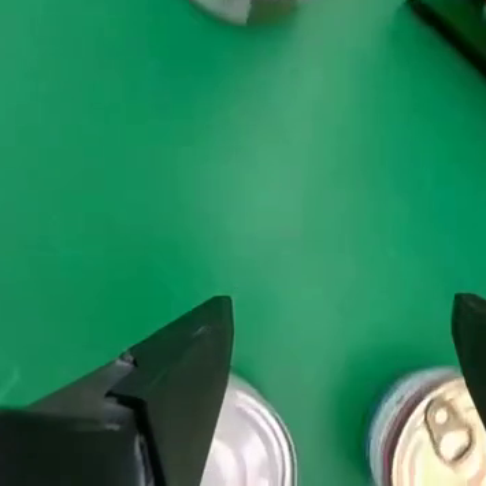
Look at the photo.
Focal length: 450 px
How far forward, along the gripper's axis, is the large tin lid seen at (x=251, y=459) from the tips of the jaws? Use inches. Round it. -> 2 inches from the fingertips.
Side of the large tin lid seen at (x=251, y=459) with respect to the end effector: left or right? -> Left.
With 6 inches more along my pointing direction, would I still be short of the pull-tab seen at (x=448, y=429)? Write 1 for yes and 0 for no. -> 0
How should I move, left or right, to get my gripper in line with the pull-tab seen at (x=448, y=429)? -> My answer: right.
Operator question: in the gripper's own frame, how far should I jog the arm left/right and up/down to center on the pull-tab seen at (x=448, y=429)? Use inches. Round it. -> Go 2 inches to the right and 4 inches down.
